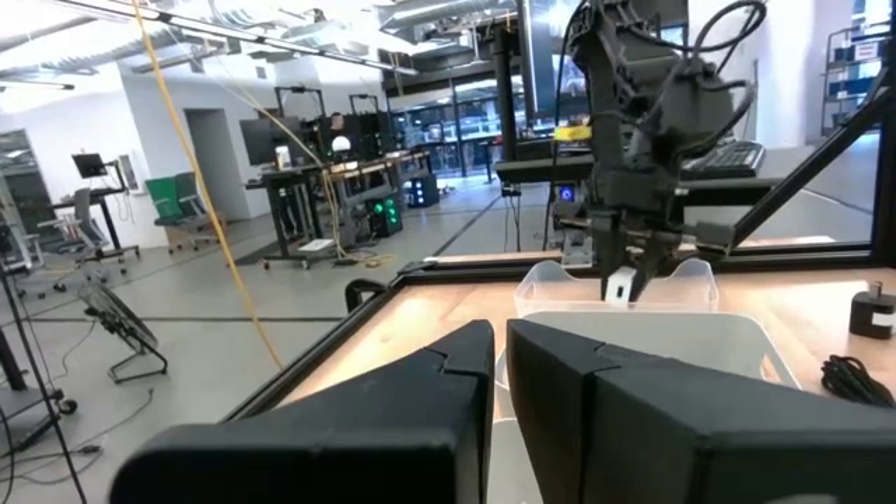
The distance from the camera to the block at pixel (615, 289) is 478 mm.
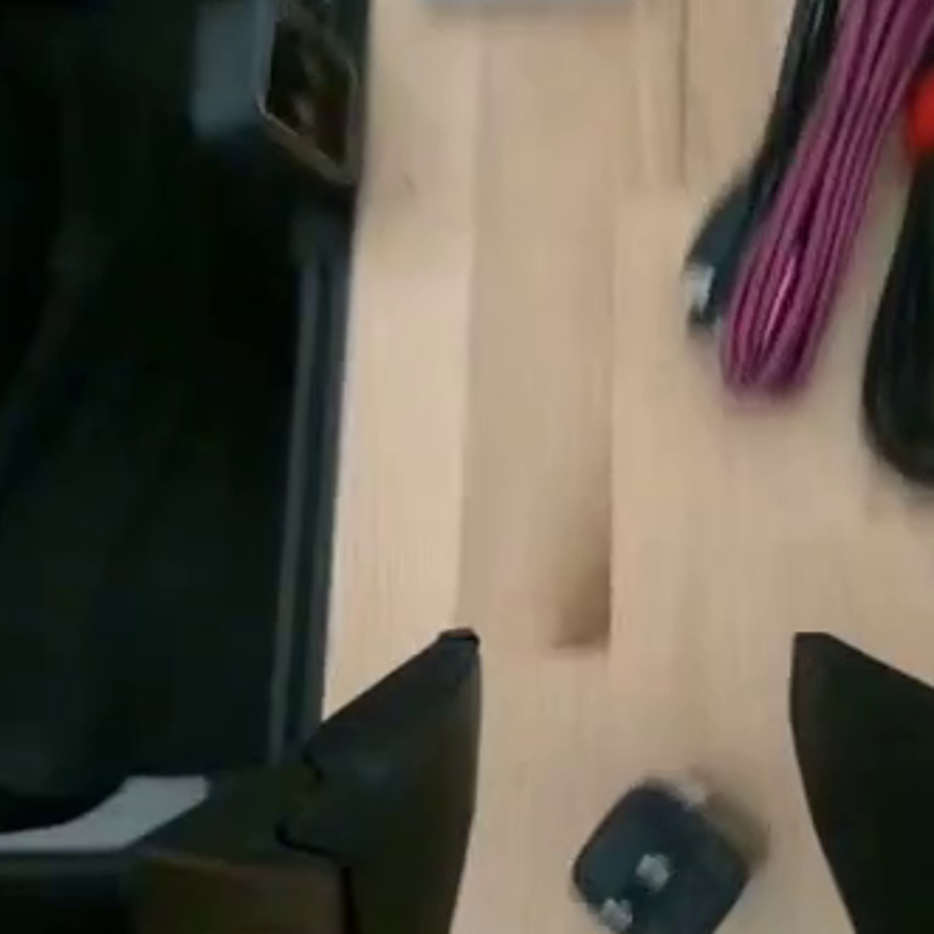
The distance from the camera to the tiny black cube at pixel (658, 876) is 202 mm.
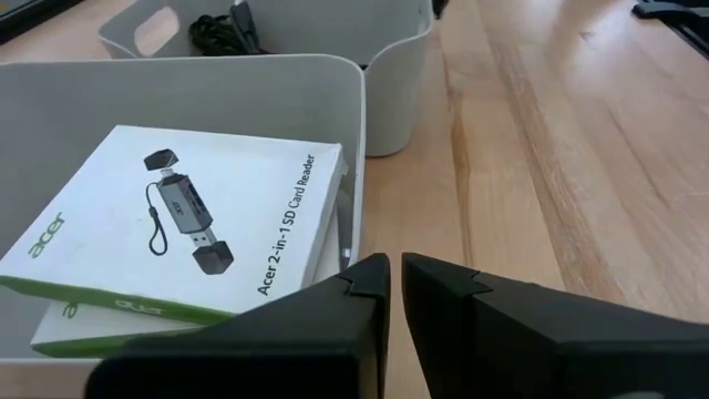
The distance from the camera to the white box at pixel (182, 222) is 148 mm.
